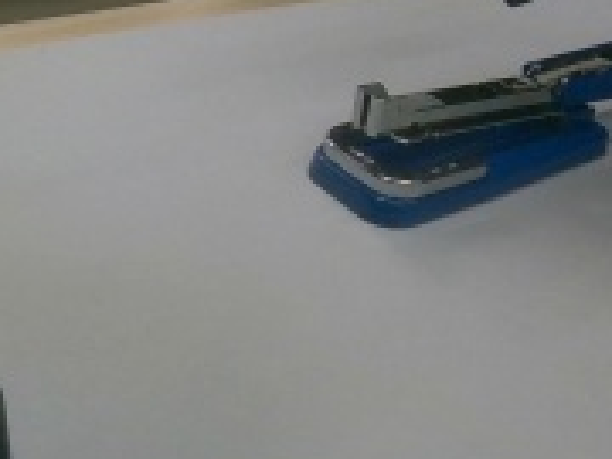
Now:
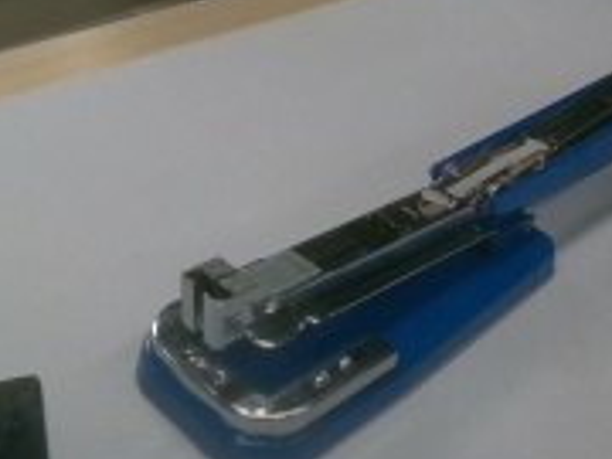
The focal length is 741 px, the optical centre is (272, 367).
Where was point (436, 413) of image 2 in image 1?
[508, 212]
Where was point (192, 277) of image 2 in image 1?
[363, 88]
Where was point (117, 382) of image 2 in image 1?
[295, 173]
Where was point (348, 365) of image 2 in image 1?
[454, 167]
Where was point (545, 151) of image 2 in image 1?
[608, 65]
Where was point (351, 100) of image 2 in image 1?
[467, 44]
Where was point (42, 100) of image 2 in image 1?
[233, 21]
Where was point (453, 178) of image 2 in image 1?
[539, 72]
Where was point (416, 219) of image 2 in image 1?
[509, 90]
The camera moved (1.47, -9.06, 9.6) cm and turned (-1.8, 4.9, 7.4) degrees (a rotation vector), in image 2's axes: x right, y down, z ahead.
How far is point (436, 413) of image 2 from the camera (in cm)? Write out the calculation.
Match in image 1: (508, 212)
Lens distortion: small
Corrected for the turn = (508, 212) rotated by (1.8, -4.9, -7.4) degrees = (419, 167)
Shift in y = 167 - 413 = -246 px
Pixels from centre = 167 - 367 = -200 px
Depth = (focal length × move down - pixels from centre × move ahead) / shift = (741 × (-9.06) - (-200) × 9.6) / (-246) = (-6713.46 - (-1920)) / (-246) = -4793.46 / (-246) = 19.5 cm
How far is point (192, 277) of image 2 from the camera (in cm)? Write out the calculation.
Match in image 1: (363, 88)
Lens distortion: small
Corrected for the turn = (363, 88) rotated by (1.8, -4.9, -7.4) degrees = (262, 57)
Shift in y = 57 - 277 = -220 px
Pixels from centre = 57 - 367 = -310 px
Depth = (focal length × move down - pixels from centre × move ahead) / shift = (741 × (-9.06) - (-310) × 9.6) / (-220) = (-6713.46 - (-2976)) / (-220) = -3737.46 / (-220) = 17.0 cm
